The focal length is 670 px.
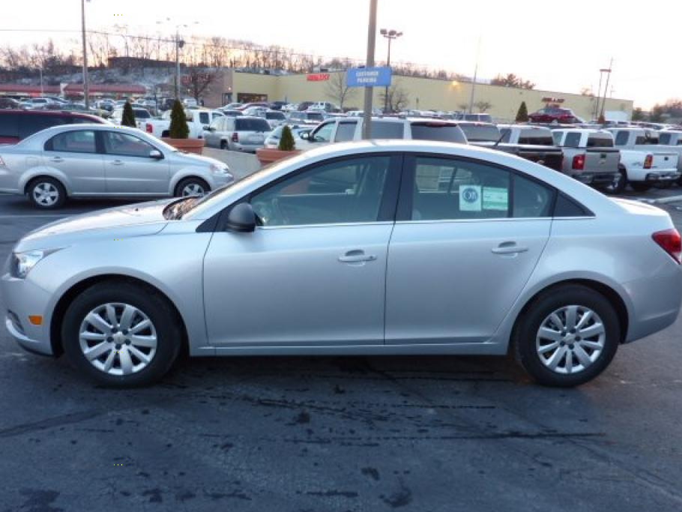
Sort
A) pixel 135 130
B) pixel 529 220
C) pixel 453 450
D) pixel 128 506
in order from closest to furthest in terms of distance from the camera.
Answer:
pixel 128 506 < pixel 453 450 < pixel 529 220 < pixel 135 130

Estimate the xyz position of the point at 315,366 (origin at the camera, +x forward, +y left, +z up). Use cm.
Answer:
(510, 19, -84)

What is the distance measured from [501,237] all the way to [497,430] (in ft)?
4.21

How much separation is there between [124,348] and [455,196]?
2.48 m

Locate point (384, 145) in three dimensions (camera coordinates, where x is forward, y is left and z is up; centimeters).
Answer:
(481, -31, 79)

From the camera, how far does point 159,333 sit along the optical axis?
4475 millimetres

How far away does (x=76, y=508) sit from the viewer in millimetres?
3222

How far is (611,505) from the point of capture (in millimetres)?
3375

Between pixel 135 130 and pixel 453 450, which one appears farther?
pixel 135 130

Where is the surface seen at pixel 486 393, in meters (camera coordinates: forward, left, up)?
(4.70, -1.02, -0.97)

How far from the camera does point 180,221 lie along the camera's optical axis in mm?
4573

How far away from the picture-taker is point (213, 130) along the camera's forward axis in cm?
2877

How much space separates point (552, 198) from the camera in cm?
472

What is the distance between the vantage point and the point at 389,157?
468cm

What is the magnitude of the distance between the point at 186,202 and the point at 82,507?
110 inches

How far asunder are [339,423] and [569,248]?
1.98 m

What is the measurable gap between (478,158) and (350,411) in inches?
77.1

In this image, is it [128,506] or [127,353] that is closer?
[128,506]

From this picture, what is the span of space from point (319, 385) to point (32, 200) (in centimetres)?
968

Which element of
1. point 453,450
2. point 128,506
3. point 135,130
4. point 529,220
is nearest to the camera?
point 128,506

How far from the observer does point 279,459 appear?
3.73 meters

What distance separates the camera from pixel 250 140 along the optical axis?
27743 millimetres

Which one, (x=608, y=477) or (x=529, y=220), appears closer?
(x=608, y=477)
